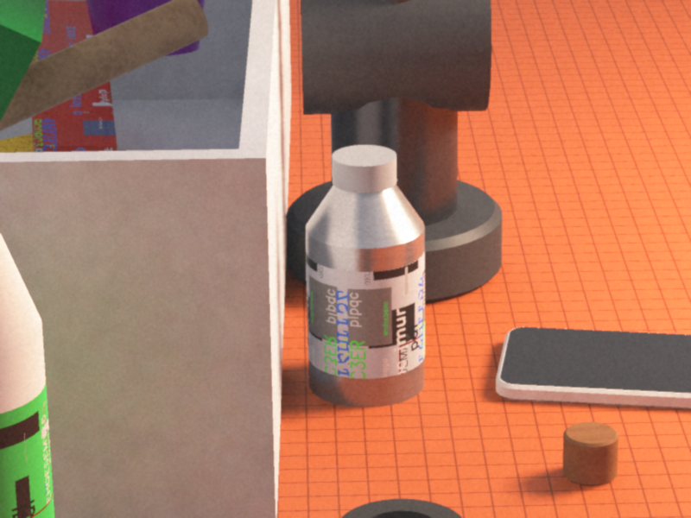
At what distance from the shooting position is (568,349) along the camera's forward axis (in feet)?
3.93

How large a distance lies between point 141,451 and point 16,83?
10.45 inches

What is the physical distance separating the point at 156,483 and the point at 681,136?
0.59 meters

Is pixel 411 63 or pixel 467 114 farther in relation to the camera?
pixel 467 114

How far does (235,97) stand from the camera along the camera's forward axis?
1587 mm

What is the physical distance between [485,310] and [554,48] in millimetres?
464

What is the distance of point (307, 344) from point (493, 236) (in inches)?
6.18

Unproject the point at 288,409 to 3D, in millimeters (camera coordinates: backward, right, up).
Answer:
(-1158, -27, -71)

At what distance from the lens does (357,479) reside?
1089 millimetres

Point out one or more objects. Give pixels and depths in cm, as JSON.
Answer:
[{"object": "cylinder", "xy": [590, 453], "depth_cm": 107.3}]

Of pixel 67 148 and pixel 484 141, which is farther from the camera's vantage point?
pixel 484 141

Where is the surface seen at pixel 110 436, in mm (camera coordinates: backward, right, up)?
(-1023, -98, -74)

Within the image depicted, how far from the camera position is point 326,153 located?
1.50 metres

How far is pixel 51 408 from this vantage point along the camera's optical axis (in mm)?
1018

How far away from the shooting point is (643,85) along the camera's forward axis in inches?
63.41

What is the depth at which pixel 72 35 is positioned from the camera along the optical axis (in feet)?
4.76

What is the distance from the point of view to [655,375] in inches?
46.01
